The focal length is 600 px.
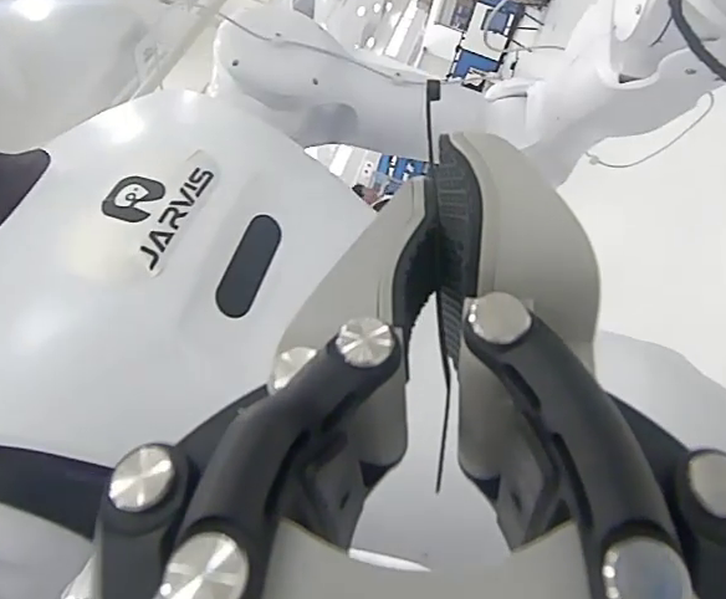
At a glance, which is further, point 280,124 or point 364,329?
point 280,124

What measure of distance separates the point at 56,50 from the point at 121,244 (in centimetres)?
468.4

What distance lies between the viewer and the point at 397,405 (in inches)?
3.76

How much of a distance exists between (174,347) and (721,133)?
6.749 feet

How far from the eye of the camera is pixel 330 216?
1.336ft

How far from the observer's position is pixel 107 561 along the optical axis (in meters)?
0.072

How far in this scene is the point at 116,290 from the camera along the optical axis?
331 millimetres

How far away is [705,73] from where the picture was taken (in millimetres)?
330

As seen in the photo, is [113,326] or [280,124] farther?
[280,124]

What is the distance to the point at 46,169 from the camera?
0.376m

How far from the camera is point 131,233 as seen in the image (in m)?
0.337

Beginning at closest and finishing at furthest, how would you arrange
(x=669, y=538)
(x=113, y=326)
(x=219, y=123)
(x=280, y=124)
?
(x=669, y=538), (x=113, y=326), (x=219, y=123), (x=280, y=124)

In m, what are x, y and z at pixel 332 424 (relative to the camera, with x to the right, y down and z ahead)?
(-0.003, 0.017, 0.087)

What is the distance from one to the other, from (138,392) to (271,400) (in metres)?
0.267

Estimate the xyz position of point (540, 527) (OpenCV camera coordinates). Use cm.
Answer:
(2.4, 2.9, 8.2)

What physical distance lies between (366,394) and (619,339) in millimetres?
461

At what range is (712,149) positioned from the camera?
6.062ft
